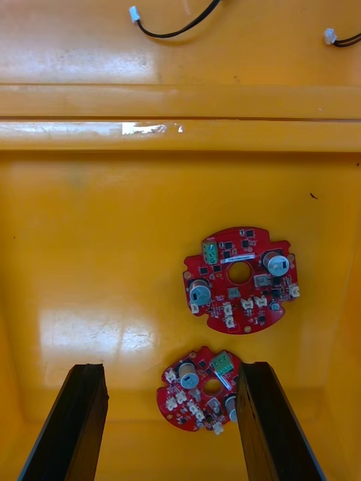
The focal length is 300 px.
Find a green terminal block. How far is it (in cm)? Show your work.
Location: (210, 251)
Opposite edges: (210, 242), (210, 264)
Apparent size = 264 - 242 = 22 px
Physical size ~ 1.7 cm
Distance = focal length * physical size / apparent size = 300 * 1.7 / 22 = 23.2 cm
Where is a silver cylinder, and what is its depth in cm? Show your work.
Location: (188, 376)
Opposite edges: (184, 364), (192, 387)
Apparent size = sqrt((192 - 184)**2 + (387 - 364)**2) = 24 px
Physical size ~ 2.0 cm
Distance = focal length * physical size / apparent size = 300 * 2.0 / 24 = 25.0 cm
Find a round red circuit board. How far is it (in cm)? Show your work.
Location: (207, 279)
Opposite edges: (185, 287), (296, 273)
Apparent size = sqrt((296 - 185)**2 + (287 - 273)**2) = 112 px
Physical size ~ 9.1 cm
Distance = focal length * physical size / apparent size = 300 * 9.1 / 112 = 24.4 cm
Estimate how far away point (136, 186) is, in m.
0.224
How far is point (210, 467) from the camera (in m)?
0.275
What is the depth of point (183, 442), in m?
0.290
